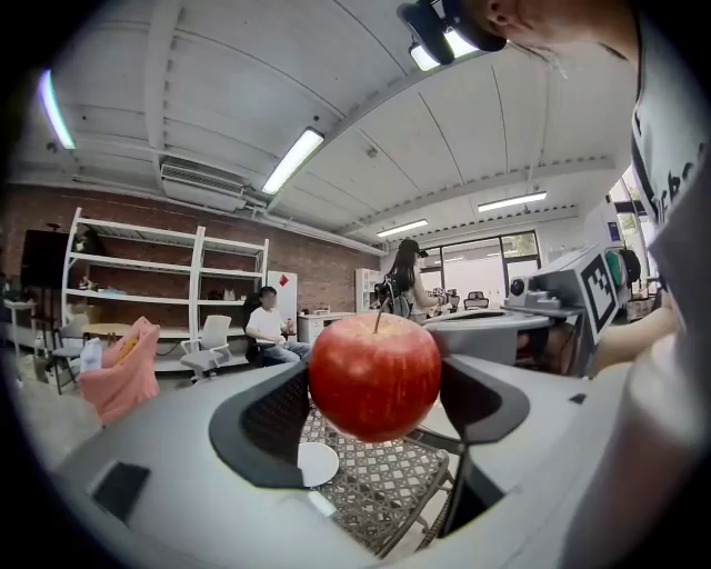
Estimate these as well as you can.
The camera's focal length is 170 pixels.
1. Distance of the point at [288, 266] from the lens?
Approximately 293.4 centimetres
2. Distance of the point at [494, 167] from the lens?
Approximately 162.5 centimetres
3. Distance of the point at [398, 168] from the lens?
Approximately 187.6 centimetres
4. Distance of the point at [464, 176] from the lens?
Approximately 190.5 centimetres
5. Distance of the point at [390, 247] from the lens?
Approximately 488.7 centimetres
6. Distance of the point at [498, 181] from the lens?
Approximately 177.2 centimetres
